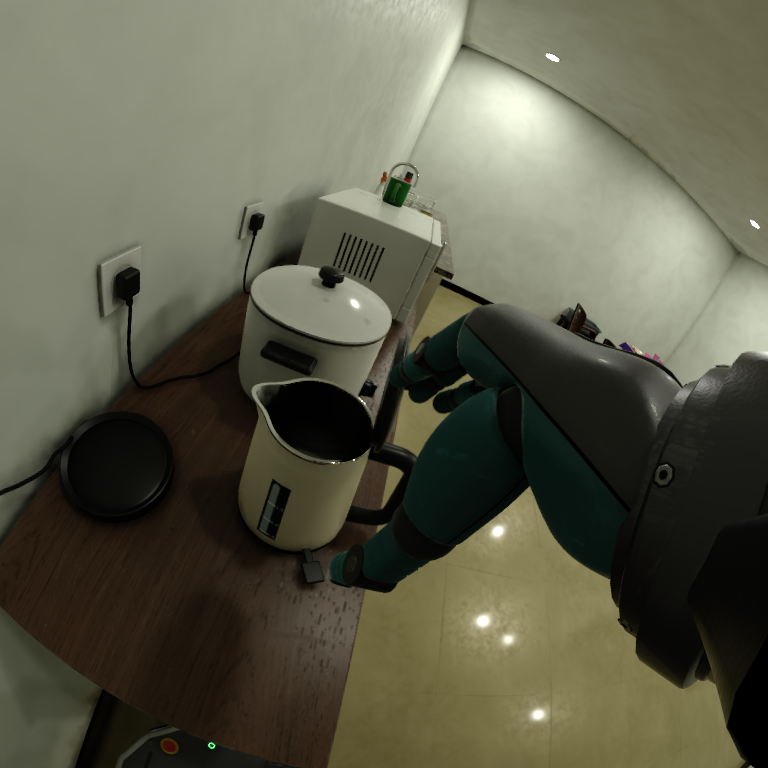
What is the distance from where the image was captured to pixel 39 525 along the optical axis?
0.27 metres

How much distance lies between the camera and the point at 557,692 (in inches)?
38.61

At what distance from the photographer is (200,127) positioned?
0.38 meters

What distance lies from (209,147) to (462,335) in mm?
581

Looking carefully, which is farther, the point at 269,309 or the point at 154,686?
the point at 269,309

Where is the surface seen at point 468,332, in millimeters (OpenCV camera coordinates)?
(29, -18, 117)

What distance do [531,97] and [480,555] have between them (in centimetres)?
433.6

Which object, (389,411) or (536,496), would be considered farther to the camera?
(389,411)

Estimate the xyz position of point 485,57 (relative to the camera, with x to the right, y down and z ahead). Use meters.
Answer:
(1.112, -3.577, 2.488)

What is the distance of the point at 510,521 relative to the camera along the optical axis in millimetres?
1717

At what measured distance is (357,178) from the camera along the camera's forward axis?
1587 millimetres

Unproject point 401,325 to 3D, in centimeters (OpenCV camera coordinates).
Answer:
(5.2, -17.4, 102.2)

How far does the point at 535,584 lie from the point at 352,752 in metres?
1.18

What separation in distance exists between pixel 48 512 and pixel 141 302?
357mm

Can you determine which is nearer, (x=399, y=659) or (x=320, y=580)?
(x=320, y=580)

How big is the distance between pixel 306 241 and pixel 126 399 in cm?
63.7

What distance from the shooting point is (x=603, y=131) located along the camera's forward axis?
2692mm

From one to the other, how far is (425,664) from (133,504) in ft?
3.99

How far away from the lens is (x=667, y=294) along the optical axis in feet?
11.87

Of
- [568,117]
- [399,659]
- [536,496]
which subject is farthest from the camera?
[568,117]

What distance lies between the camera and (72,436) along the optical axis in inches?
14.15

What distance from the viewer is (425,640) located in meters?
1.09

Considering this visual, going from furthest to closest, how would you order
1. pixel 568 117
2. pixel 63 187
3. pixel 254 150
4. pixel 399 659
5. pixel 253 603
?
pixel 568 117 > pixel 399 659 > pixel 254 150 > pixel 253 603 > pixel 63 187
